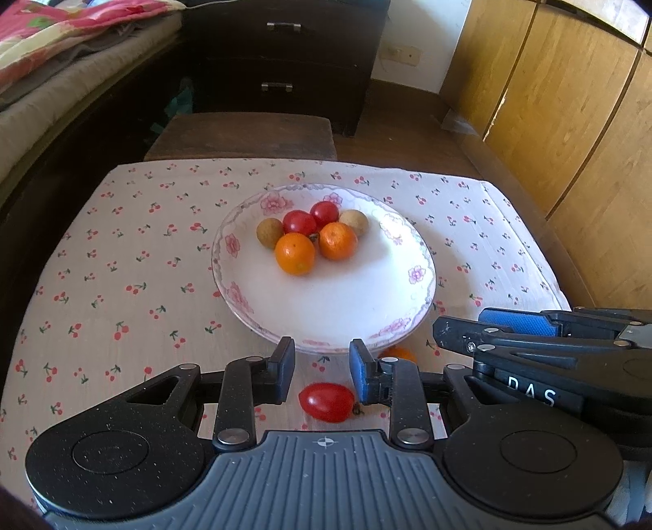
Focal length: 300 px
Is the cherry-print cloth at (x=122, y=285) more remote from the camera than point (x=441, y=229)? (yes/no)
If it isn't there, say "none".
No
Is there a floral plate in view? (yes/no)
Yes
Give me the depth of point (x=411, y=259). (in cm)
About 27.3 centimeters from the camera.
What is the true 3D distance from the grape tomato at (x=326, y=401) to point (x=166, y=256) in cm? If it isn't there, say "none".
Around 19.4 centimeters, point to point.
